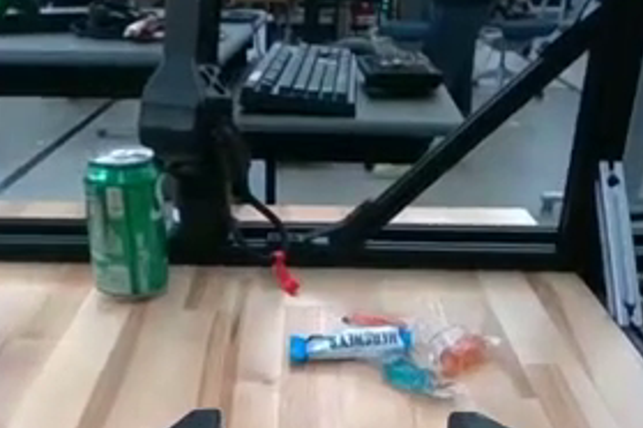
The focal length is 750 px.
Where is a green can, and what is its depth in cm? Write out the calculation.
Location: (120, 178)
Edge pixels: (121, 148), (130, 297)
Size in the image = √((130 − 121)² + (297 − 148)²) = 149 px
Physical size ≈ 12.5 cm
Depth = focal length × physical size ÷ size in the image = 750 × 12.5 ÷ 149 = 62.9 cm
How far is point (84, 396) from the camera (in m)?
0.52
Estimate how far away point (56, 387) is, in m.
0.53
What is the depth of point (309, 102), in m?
1.00
